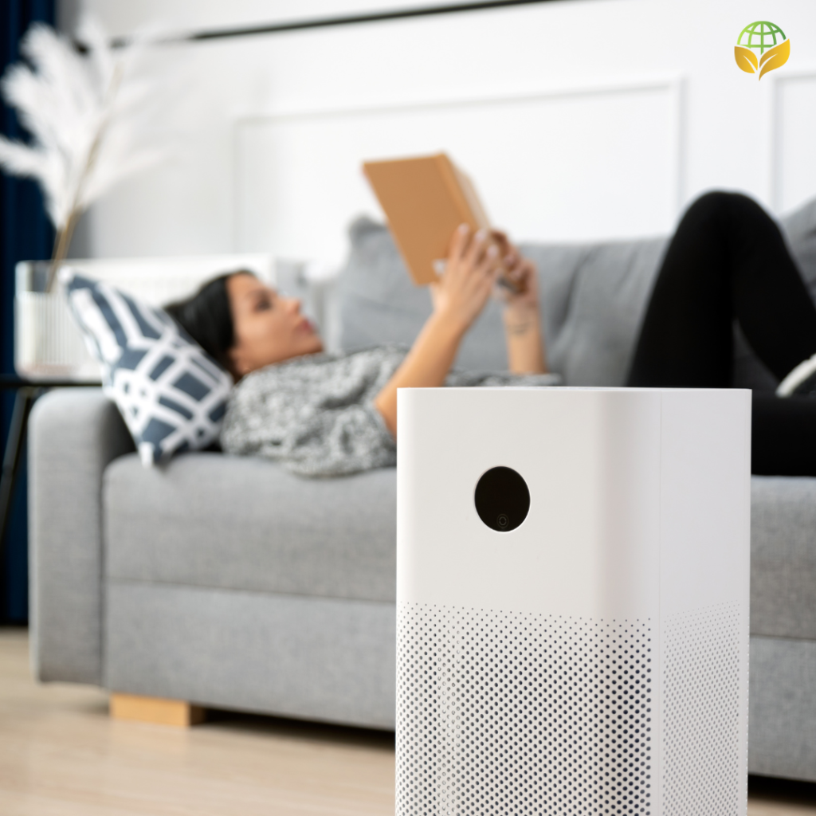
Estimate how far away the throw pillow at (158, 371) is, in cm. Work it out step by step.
Edges: (73, 275), (172, 455)
Real size ≈ 31.2 cm
Apparent size = √((172 − 73)² + (455 − 275)²) = 205 px
Focal length ≈ 2120 px
Depth = focal length × real size ÷ apparent size = 2120 × 31.2 ÷ 205 = 322.7 cm
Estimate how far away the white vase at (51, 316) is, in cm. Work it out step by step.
Edges: (48, 262), (48, 380)
Real size ≈ 25.8 cm
Apparent size = 380 − 262 = 118 px
Depth = focal length × real size ÷ apparent size = 2120 × 25.8 ÷ 118 = 463.5 cm
